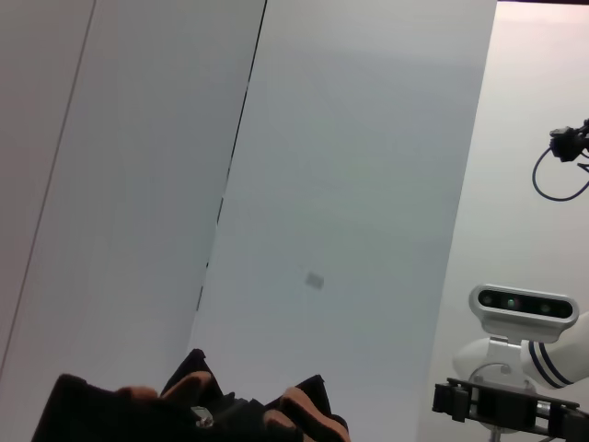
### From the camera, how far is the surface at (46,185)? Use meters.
roughly 0.654m

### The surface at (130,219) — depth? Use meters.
roughly 0.803m

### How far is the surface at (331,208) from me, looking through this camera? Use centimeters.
roughly 96.9cm

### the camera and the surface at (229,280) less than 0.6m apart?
no

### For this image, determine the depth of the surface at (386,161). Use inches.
roughly 37.8in

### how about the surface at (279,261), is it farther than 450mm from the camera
yes

